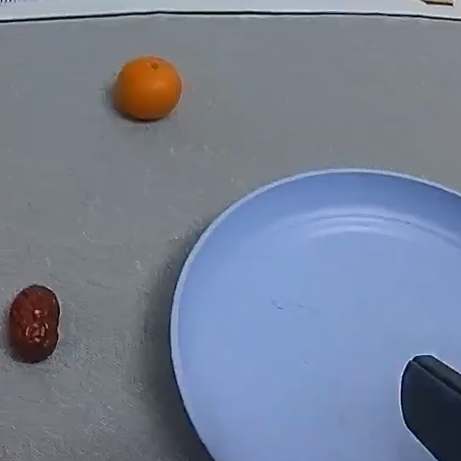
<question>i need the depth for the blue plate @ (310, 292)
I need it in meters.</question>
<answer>0.291 m</answer>
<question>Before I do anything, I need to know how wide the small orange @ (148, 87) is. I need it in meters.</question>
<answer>0.040 m</answer>
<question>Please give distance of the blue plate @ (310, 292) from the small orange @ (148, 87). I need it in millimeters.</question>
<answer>153 mm</answer>
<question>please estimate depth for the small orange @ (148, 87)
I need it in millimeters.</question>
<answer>363 mm</answer>
